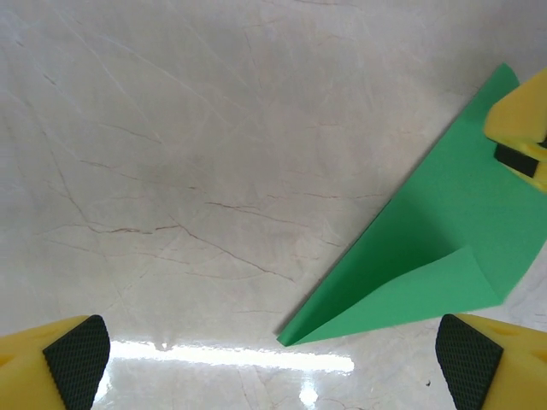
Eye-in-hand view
Along the camera's viewing axis, the point at (139,96) is 14 cm out.
Going straight from the point at (491,359) to the point at (358,166) covers 11 cm.
As the crow flies, the point at (176,210) to the point at (50,16) is 9 cm.
The additional distance from the camera to the point at (358,166), beyond the point at (491,359), is 9 cm.
Judging by eye, the point at (123,327) is 14 cm from the camera.
